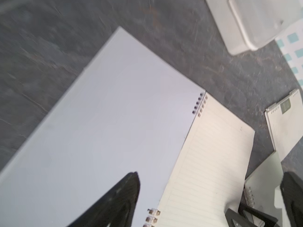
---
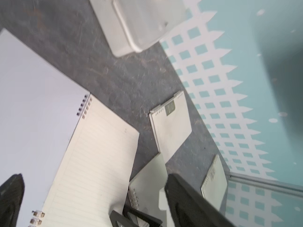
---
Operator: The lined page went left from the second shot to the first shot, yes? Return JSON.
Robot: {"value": "no"}
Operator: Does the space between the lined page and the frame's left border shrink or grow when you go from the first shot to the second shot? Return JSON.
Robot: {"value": "shrink"}
